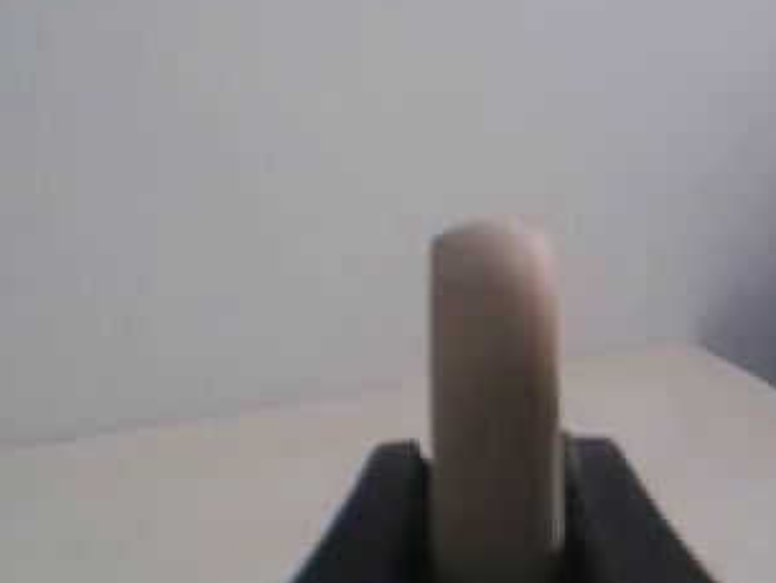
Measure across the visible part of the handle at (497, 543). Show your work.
Actual span ≈ 1.0 cm
Endpoints: (431, 544), (563, 543)
Span in the image = √((563 - 431)² + (544 - 543)²) = 132 px
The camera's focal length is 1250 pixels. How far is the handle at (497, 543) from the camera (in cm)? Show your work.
Distance from the camera = focal length × actual span / span in the image = 1250 × 1.0 / 132 = 9.5 cm
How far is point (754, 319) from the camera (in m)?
1.011
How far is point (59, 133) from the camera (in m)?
0.502
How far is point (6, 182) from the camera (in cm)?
49.4
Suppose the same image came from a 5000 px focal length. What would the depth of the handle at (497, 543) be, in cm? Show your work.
Distance from the camera = focal length × actual span / span in the image = 5000 × 1.0 / 132 = 37.9 cm
